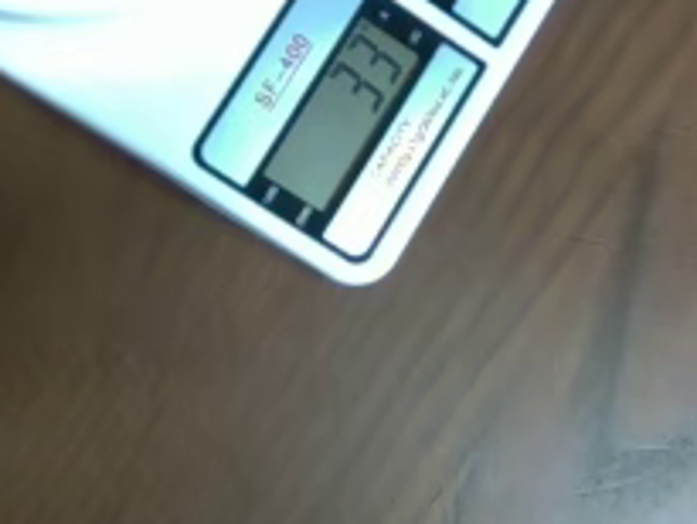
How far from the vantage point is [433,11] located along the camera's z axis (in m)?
0.310

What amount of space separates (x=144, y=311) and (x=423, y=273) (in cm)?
7.9

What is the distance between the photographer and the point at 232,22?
0.301 m

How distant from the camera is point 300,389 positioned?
0.312m

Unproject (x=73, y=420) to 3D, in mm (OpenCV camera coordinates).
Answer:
(-76, 44, 308)

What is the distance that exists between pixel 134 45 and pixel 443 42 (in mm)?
84

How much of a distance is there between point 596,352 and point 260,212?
105 millimetres

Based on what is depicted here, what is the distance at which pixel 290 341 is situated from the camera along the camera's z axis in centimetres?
31.4

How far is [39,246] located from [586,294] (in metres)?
0.156

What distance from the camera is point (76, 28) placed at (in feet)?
0.975

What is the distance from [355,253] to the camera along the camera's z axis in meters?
0.302

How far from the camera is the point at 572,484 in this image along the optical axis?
1.026ft

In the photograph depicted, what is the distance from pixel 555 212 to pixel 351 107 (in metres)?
0.068

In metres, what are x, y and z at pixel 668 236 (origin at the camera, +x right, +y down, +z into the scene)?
(0.095, -0.008, 0.324)

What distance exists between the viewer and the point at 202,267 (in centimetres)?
31.5

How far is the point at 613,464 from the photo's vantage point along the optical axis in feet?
1.030

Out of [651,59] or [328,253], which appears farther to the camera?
[651,59]

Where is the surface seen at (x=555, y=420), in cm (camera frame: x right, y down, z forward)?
(6.0, 4.6, 31.5)
